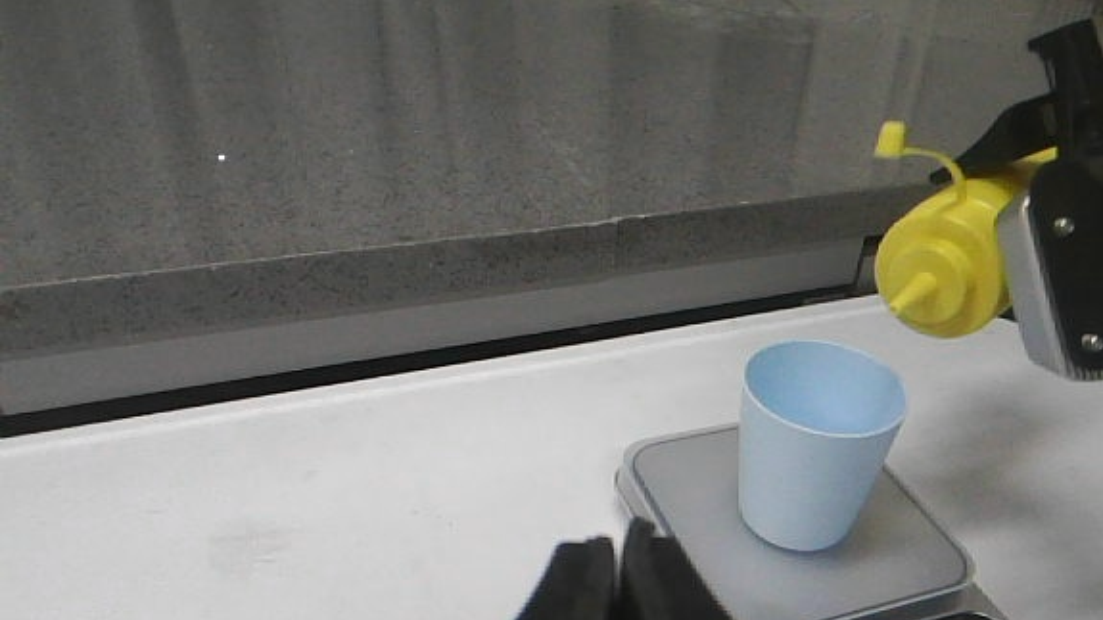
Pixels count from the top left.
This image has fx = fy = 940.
From this view, does the cup appear wider than 200 millimetres?
A: No B: Yes
A
To place the cup at the horizontal centre of the image, should we move it left or right?
A: right B: left
B
